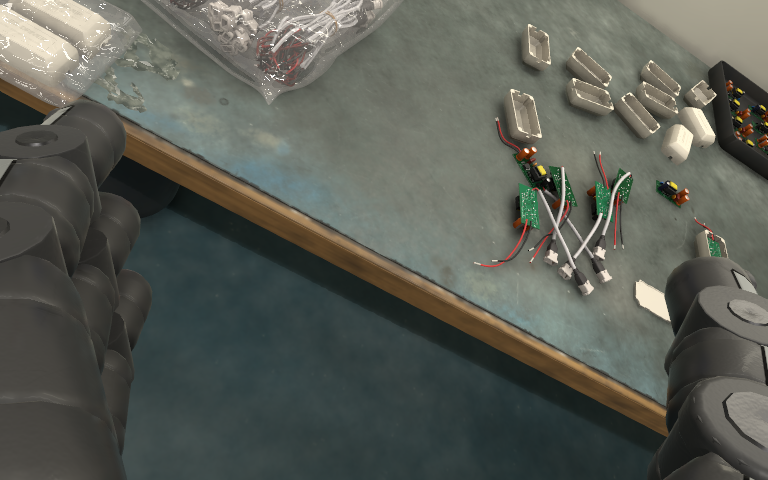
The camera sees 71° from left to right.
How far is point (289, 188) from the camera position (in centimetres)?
46.3

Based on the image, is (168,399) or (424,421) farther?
(424,421)

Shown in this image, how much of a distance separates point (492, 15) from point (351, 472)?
91.9 centimetres

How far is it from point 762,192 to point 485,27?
21.06 inches

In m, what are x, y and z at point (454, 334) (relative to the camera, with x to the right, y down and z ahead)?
(0.186, 0.249, 1.413)

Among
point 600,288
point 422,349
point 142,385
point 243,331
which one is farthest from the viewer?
point 422,349

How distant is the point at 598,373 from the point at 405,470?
2.565ft

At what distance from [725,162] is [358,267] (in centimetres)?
69.6

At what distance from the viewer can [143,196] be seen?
1088mm

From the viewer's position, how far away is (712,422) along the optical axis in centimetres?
8.2

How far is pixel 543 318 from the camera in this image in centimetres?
52.3

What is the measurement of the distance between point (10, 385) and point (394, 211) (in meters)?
0.46

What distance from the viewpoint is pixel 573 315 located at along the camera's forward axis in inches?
21.40

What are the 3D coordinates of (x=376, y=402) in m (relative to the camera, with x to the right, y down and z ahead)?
(-0.017, 0.373, 1.230)

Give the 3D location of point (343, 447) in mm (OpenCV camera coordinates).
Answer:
(-87, 445, 1150)

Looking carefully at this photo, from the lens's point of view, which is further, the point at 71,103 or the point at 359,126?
the point at 359,126

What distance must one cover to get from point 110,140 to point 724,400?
0.13 meters

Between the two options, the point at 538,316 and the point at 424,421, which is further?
the point at 424,421

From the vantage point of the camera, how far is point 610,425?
4.937 ft

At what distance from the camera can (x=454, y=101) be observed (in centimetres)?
61.9

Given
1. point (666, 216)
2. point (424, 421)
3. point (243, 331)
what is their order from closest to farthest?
point (666, 216) → point (243, 331) → point (424, 421)

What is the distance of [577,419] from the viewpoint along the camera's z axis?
1463 mm

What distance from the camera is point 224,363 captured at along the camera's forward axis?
1121 millimetres
